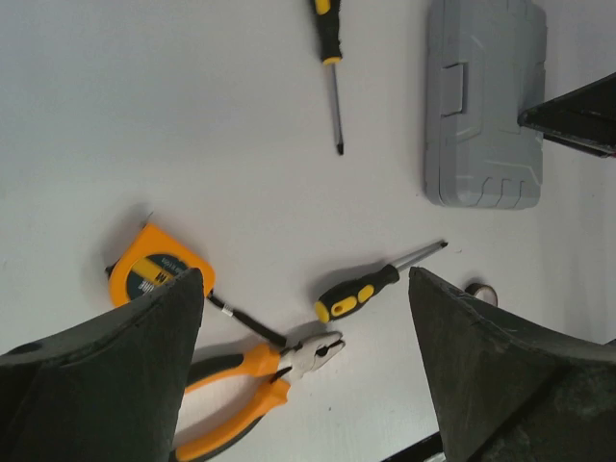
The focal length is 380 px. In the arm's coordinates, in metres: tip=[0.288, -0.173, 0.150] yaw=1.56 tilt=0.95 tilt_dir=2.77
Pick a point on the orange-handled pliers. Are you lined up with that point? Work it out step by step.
Orange-handled pliers: at (285, 366)
Going straight down, the gripper lands at: (224, 256)
Offset right in the image ≈ 0.043 m
Offset up in the image ≈ -0.084 m
Image right, in the arm's axes = (cos(yaw), sin(yaw)) = (cos(1.56), sin(1.56)) = (0.011, 1.000)
Image up, in the arm's axes = (-sin(yaw), cos(yaw)) = (-1.000, 0.011)
Move = offset right × image right + offset up × image up = 0.043 × (0.011, 1.000) + (-0.084) × (-1.000, 0.011) = (0.084, 0.042) m
Goal = tip + move = (0.288, -0.173) + (0.084, 0.042) = (0.372, -0.131) m
Distance to move = √(0.084² + 0.042²) = 0.094 m
Lined up (within 0.02 m)? 0.094 ≥ 0.02, so no
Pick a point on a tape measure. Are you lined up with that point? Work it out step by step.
Tape measure: at (155, 259)
Going straight down, the gripper lands at: (224, 256)
Offset right in the image ≈ -0.048 m
Offset up in the image ≈ 0.001 m
Image right, in the arm's axes = (cos(yaw), sin(yaw)) = (cos(1.56), sin(1.56)) = (0.011, 1.000)
Image up, in the arm's axes = (-sin(yaw), cos(yaw)) = (-1.000, 0.011)
Move = offset right × image right + offset up × image up = -0.048 × (0.011, 1.000) + 0.001 × (-1.000, 0.011) = (-0.002, -0.048) m
Goal = tip + move = (0.288, -0.173) + (-0.002, -0.048) = (0.286, -0.221) m
Distance to move = √((-0.002)² + (-0.048)²) = 0.048 m
Lined up (within 0.02 m)? 0.048 ≥ 0.02, so no
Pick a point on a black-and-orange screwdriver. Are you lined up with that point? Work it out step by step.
Black-and-orange screwdriver: at (349, 295)
Going straight down, the gripper lands at: (224, 256)
Offset right in the image ≈ 0.094 m
Offset up in the image ≈ -0.034 m
Image right, in the arm's axes = (cos(yaw), sin(yaw)) = (cos(1.56), sin(1.56)) = (0.011, 1.000)
Image up, in the arm's axes = (-sin(yaw), cos(yaw)) = (-1.000, 0.011)
Move = offset right × image right + offset up × image up = 0.094 × (0.011, 1.000) + (-0.034) × (-1.000, 0.011) = (0.035, 0.094) m
Goal = tip + move = (0.288, -0.173) + (0.035, 0.094) = (0.323, -0.079) m
Distance to move = √(0.035² + 0.094²) = 0.100 m
Lined up (within 0.02 m)? 0.100 ≥ 0.02, so no
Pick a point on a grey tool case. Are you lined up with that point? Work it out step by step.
Grey tool case: at (486, 43)
Going straight down, the gripper lands at: (224, 256)
Offset right in the image ≈ 0.216 m
Offset up in the image ≈ 0.177 m
Image right, in the arm's axes = (cos(yaw), sin(yaw)) = (cos(1.56), sin(1.56)) = (0.011, 1.000)
Image up, in the arm's axes = (-sin(yaw), cos(yaw)) = (-1.000, 0.011)
Move = offset right × image right + offset up × image up = 0.216 × (0.011, 1.000) + 0.177 × (-1.000, 0.011) = (-0.175, 0.218) m
Goal = tip + move = (0.288, -0.173) + (-0.175, 0.218) = (0.113, 0.045) m
Distance to move = √((-0.175)² + 0.218²) = 0.280 m
Lined up (within 0.02 m)? 0.280 ≥ 0.02, so no
